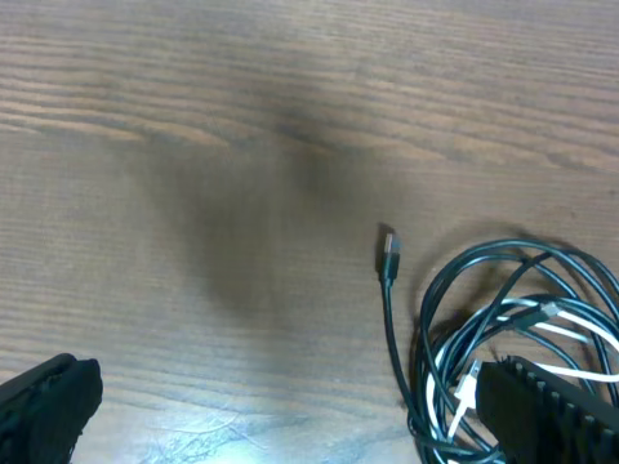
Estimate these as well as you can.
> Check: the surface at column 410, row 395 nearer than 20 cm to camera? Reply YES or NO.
NO
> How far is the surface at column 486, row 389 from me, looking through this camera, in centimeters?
9.0 cm
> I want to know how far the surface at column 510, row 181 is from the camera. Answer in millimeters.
318 mm
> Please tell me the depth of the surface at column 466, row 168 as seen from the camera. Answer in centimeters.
31.8 cm
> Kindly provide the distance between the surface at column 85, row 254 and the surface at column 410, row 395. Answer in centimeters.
23.1 cm
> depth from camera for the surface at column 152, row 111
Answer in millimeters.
306 mm
